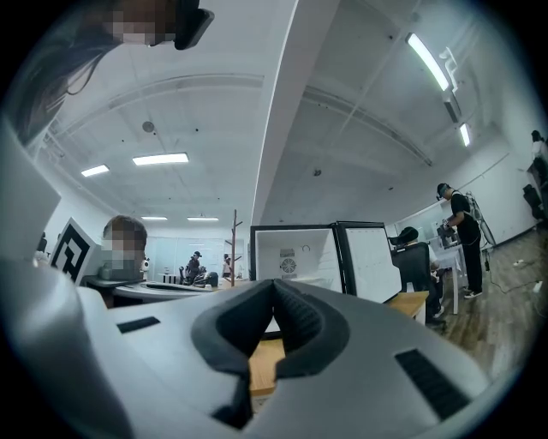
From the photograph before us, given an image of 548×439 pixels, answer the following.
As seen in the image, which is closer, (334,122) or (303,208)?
(334,122)

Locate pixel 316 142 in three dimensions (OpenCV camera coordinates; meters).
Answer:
(0.913, -1.623, 2.463)

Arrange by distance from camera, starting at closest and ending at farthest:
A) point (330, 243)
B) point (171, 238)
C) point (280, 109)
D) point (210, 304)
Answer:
point (210, 304) < point (330, 243) < point (280, 109) < point (171, 238)

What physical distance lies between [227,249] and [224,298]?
201.87 inches

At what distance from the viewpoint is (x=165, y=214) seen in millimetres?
4491

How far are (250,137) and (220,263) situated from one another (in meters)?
4.231

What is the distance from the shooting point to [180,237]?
465.1 centimetres

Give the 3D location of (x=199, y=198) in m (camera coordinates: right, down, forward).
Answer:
(-2.454, -0.668, 3.936)

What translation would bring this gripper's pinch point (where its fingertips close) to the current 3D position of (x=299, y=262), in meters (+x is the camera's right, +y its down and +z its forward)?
(0.156, 0.206, 0.620)

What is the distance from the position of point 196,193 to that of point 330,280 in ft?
14.011

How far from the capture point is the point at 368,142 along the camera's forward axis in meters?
2.319

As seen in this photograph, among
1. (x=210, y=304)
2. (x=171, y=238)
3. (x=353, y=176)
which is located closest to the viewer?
(x=210, y=304)

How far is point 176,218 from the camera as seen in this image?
15.704ft

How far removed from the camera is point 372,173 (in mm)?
3219

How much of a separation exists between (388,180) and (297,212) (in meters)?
3.457

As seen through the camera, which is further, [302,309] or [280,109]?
[280,109]

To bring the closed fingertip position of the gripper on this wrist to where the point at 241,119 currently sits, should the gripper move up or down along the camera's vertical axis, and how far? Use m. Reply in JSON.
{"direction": "up", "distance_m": 1.870}

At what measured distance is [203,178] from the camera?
10.567ft

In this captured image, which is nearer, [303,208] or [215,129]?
[215,129]

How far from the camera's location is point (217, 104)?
166.1cm

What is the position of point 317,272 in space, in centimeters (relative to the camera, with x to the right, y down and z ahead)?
(25.6, 31.6, 70.8)

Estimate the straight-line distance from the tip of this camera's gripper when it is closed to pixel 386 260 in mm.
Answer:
784

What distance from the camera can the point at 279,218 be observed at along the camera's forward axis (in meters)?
5.245

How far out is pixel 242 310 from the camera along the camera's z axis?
0.218 ft

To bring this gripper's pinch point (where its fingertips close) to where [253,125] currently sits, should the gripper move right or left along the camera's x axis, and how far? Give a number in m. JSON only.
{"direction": "left", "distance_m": 0.387}

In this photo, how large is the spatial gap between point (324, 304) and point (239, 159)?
3252 mm

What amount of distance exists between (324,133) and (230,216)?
4188 millimetres
